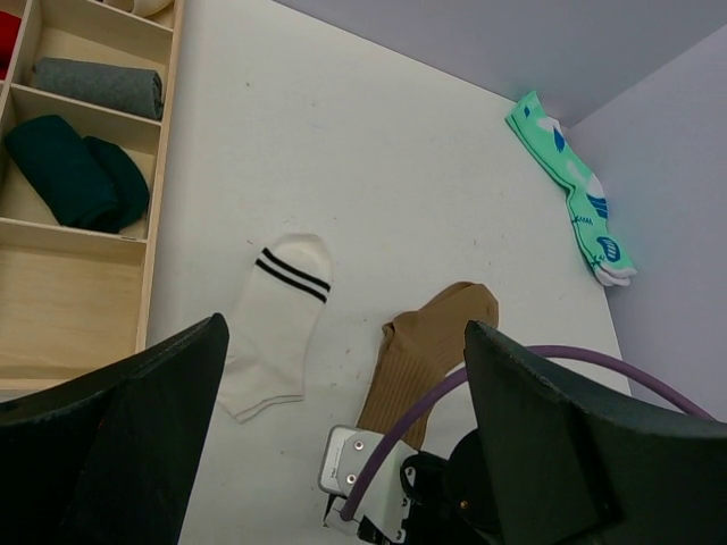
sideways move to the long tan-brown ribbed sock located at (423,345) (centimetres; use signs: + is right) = +7
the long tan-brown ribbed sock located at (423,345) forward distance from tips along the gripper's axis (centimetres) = 18
